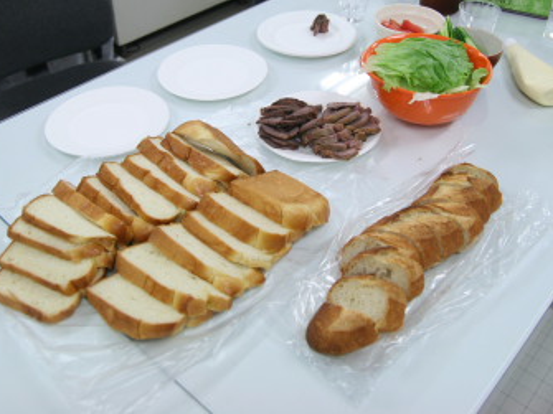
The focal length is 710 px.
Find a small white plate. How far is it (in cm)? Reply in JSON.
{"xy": [106, 121], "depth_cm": 114.7}
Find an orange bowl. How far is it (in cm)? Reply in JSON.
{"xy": [428, 106], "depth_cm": 110.2}
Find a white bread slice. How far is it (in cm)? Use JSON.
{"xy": [170, 281], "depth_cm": 85.7}
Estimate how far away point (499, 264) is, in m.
0.92
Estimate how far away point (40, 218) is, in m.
0.92
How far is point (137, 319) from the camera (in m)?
0.81
